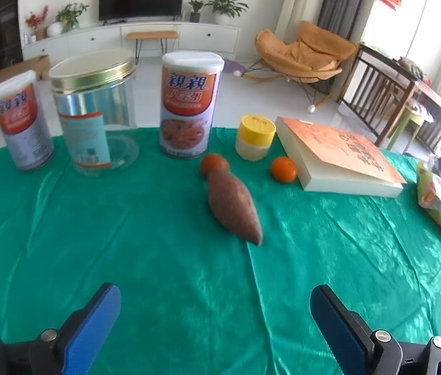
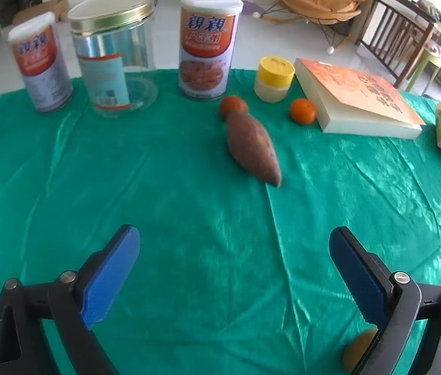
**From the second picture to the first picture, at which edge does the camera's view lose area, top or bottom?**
bottom

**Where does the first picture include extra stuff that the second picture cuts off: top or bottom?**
top

